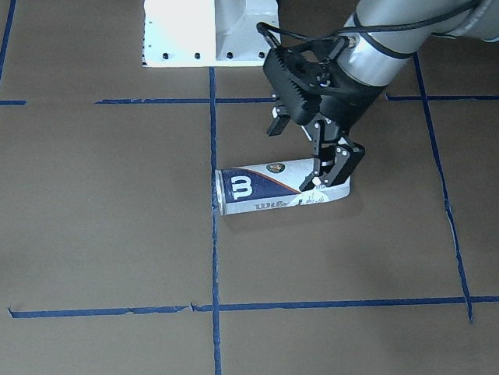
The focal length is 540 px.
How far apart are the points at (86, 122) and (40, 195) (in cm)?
16.3
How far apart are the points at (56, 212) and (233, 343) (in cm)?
36.4
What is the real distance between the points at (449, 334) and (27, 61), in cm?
89.3
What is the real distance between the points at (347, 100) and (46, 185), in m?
0.562
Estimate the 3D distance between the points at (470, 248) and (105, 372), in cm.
61.3
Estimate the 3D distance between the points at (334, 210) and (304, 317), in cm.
19.9
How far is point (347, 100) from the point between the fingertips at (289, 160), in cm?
14.8
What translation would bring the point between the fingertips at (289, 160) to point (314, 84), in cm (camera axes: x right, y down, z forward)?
1.3, -4.7, -17.7
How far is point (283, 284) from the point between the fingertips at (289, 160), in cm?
22.8
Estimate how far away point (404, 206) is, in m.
0.921
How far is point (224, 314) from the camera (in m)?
0.826
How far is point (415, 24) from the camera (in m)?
0.497
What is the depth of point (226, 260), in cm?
86.4
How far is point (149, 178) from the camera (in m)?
0.917
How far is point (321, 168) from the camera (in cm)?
64.5
